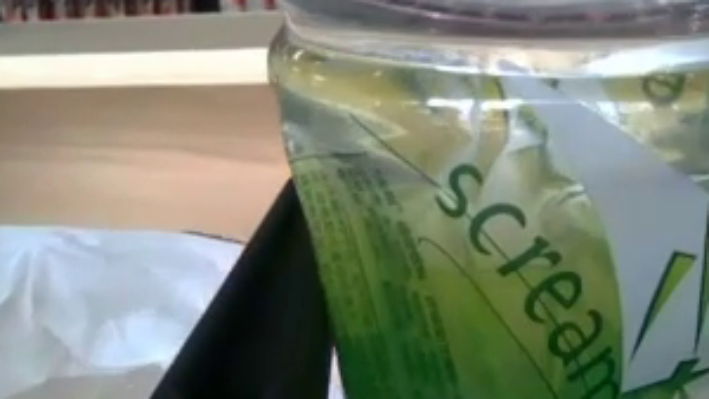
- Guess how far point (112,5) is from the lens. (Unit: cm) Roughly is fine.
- Point (112,5) sits about 184 centimetres away.
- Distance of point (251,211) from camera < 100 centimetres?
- Yep
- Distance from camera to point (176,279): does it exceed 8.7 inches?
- Yep
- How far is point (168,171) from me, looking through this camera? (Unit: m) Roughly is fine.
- Point (168,171) sits about 0.57 metres away.
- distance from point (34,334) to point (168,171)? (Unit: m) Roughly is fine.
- ~0.20 metres
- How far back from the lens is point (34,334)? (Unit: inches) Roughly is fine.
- Point (34,334) sits about 15 inches away.
